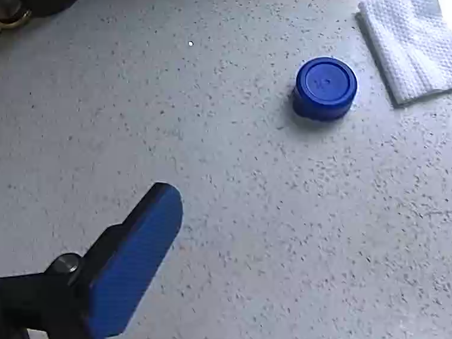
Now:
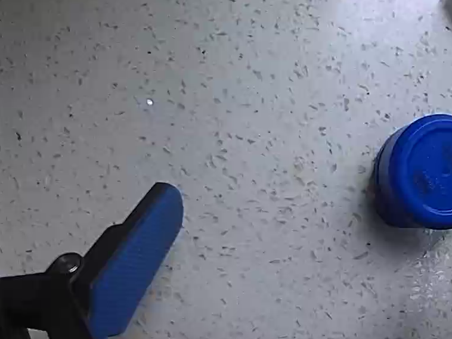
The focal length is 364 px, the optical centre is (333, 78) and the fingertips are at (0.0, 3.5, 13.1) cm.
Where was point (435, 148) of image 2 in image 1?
[322, 71]
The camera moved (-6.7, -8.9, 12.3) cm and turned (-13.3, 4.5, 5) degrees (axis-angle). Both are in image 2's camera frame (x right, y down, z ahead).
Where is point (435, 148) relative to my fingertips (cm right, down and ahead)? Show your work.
Match in image 1: (322, 71)
Lens distortion: small
With the camera's turn undone = (322, 71) rotated by (13.3, -4.5, -5) degrees = (288, -13)
Disparity in y = -13 − 148 = -161 px
Pixels from centre = -13 − 78 = -91 px
Depth = (focal length × move down − pixels from centre × move ahead) ÷ disparity = (364 × (-8.9) − (-91) × 12.3) ÷ (-161) = (-3239.6 − (-1119.3)) ÷ (-161) = -2120.3 ÷ (-161) = 13.2 cm
Right of the camera ≈ 3.9 cm
Down from the camera ≈ 2.7 cm
Offset = (right, down, depth) − fingertips = (3.9, 2.7, 13.2) − (0.0, 3.5, 13.1) = (3.9, -0.8, 0.1) cm
Between the fingers? maybe
